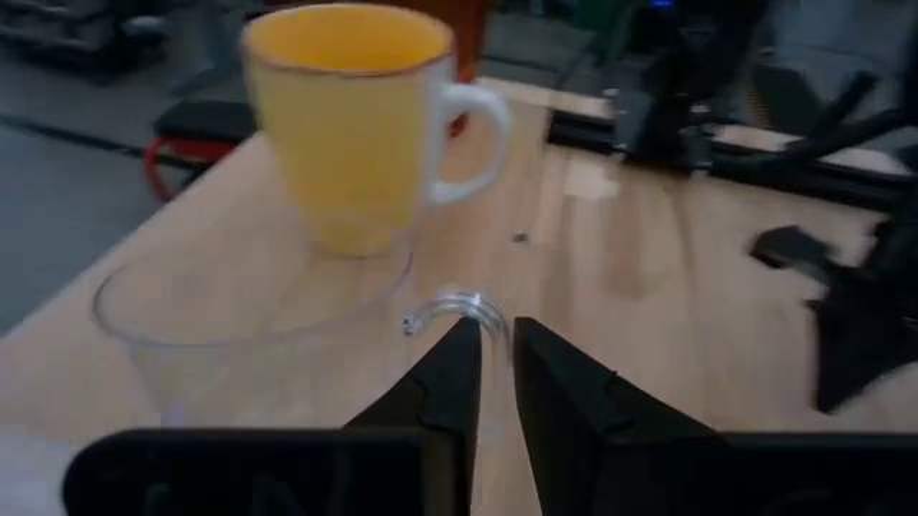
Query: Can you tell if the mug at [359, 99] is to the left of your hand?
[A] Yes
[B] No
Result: [A]
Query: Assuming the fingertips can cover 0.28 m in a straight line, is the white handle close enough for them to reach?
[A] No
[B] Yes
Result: [B]
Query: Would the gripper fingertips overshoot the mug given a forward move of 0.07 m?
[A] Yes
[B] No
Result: [B]
